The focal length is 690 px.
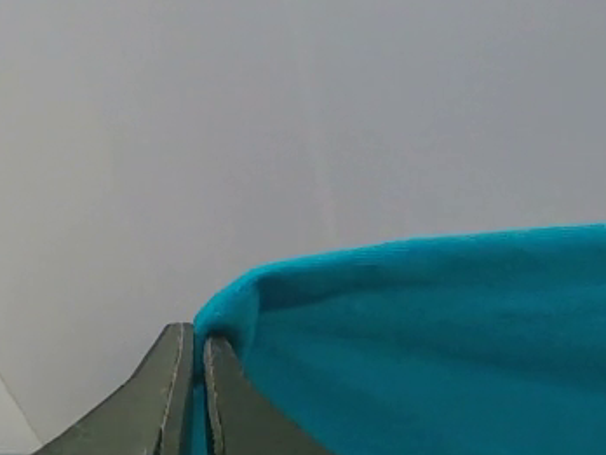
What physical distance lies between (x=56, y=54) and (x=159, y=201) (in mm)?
162

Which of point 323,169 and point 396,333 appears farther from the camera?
point 323,169

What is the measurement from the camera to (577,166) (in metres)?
0.69

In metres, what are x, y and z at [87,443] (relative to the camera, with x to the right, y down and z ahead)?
(-0.026, 0.026, 0.079)

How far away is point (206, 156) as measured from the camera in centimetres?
61.6

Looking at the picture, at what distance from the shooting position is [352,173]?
25.76 inches

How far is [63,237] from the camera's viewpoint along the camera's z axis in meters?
0.63

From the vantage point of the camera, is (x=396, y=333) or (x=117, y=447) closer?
(x=117, y=447)

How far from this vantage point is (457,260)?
16.3 centimetres

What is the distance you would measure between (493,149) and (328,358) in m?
0.54

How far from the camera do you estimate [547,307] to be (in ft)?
0.57

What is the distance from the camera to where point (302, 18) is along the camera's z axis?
1.868ft

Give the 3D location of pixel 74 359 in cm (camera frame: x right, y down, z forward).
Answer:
(-24.8, 14.3, 70.9)

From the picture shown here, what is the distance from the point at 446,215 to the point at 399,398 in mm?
541

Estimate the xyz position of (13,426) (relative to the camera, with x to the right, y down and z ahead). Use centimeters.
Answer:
(-31.2, 21.5, 69.3)

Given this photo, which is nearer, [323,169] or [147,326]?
[323,169]

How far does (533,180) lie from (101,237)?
416 millimetres

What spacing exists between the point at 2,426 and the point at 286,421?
67.6 centimetres

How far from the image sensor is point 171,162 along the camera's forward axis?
24.09 inches

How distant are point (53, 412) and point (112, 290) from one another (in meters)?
0.19

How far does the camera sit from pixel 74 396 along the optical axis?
73.8cm

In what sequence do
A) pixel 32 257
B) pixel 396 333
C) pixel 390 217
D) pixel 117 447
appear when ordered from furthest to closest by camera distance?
1. pixel 390 217
2. pixel 32 257
3. pixel 396 333
4. pixel 117 447

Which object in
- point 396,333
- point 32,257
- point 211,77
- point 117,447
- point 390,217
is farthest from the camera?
point 390,217
